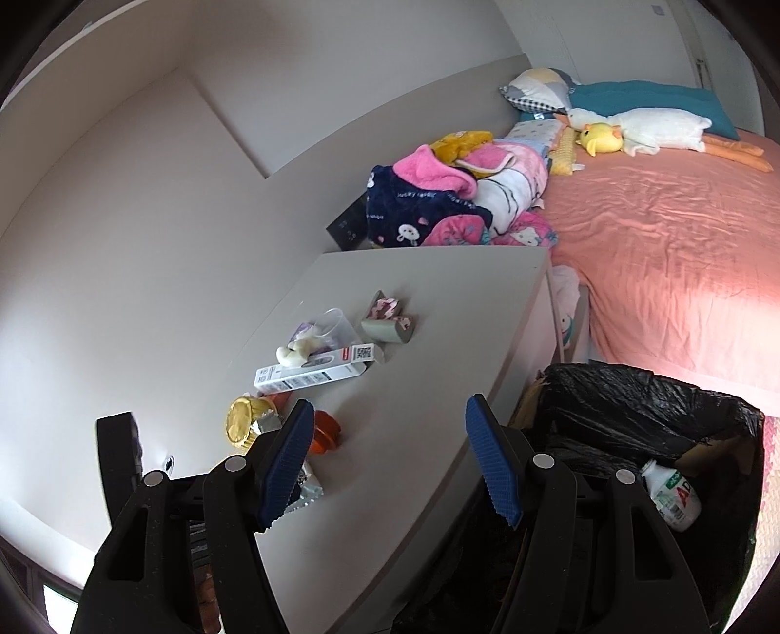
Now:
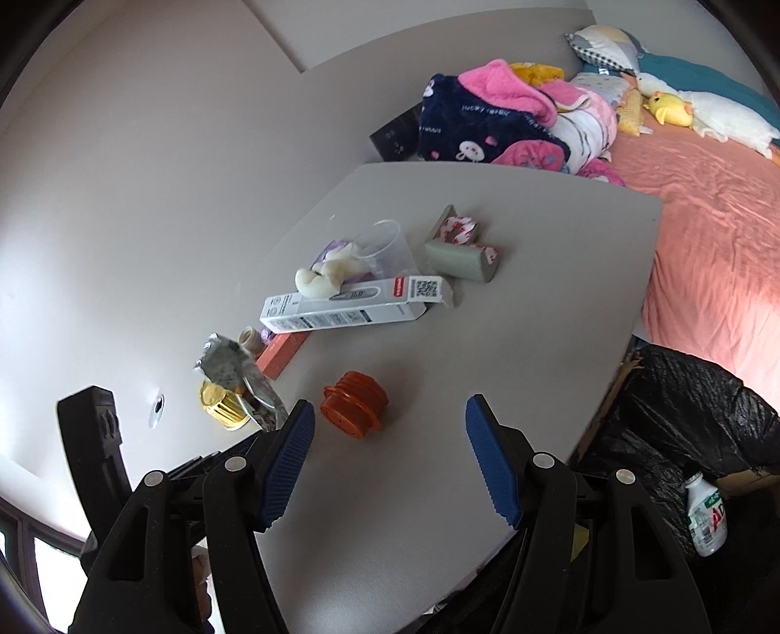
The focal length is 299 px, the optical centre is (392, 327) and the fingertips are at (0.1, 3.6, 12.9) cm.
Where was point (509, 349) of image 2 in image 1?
[420, 385]
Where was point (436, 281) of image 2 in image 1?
[369, 346]
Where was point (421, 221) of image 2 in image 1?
[361, 304]
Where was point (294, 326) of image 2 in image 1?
[278, 388]
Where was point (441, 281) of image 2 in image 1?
[373, 346]
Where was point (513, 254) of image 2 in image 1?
[425, 320]
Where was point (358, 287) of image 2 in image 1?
[319, 356]
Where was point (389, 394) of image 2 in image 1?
[341, 424]
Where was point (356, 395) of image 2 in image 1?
[320, 424]
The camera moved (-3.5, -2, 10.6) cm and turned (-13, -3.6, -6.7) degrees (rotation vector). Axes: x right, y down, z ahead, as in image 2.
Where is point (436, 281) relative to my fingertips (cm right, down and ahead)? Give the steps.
In image 1: (369, 346)
Lens distortion: small
With the camera's turn undone = (369, 346) rotated by (13, 3.6, 6.7) degrees = (390, 276)
Disparity in x = 390 - 436 = -46 px
Pixels from centre = 390 - 392 = -2 px
Depth = (focal length * move right - pixels from centre * move ahead) / disparity = (299 * (-3.5) - (-2) * 10.6) / (-46) = (-1046.5 - (-21.2)) / (-46) = -1025.3 / (-46) = 22.3 cm
Right of the camera = (x - centre x) * depth / focal length = (436 - 392) * 22.3 / 299 = 3.3 cm
Down from the camera = (y - centre y) * depth / focal length = (281 - 327) * 22.3 / 299 = -3.4 cm
From the fingertips = (right, down, depth) - fingertips = (3.3, -3.4, 22.3) - (0.1, 3.6, 12.9) = (3.2, -7.0, 9.4) cm
Would the fingertips close on that exact spot? no
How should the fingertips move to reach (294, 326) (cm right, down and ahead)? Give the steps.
In image 1: (278, 388)
Lens distortion: too large to triangulate
Depth ~ 26.1 cm
Right of the camera ~ -8.9 cm
Down from the camera ~ -0.1 cm
From the fingertips = (right, down, depth) - fingertips = (-8.9, -0.1, 26.1) - (0.1, 3.6, 12.9) = (-9.0, -3.7, 13.2) cm
Would the fingertips close on that exact spot? no
